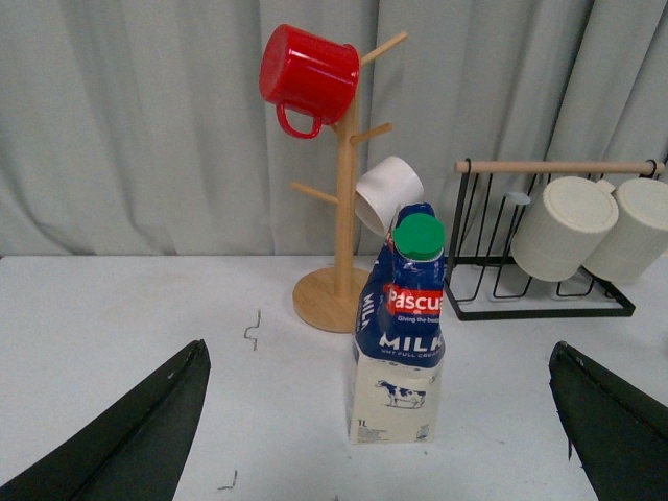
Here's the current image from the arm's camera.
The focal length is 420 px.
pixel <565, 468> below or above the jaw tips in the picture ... below
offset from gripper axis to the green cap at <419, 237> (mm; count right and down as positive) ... [45, 50]
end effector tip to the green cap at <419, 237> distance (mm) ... 169
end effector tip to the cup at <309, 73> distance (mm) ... 304
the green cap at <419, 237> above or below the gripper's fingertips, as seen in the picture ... above
